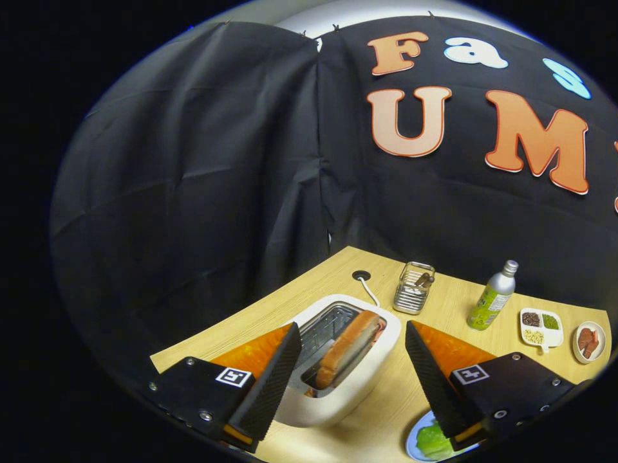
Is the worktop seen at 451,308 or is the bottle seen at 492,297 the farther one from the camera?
worktop

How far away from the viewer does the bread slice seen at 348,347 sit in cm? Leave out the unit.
14.2

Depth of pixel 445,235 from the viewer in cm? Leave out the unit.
59.9

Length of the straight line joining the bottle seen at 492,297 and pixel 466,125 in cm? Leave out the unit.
56.6

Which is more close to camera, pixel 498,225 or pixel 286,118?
pixel 498,225

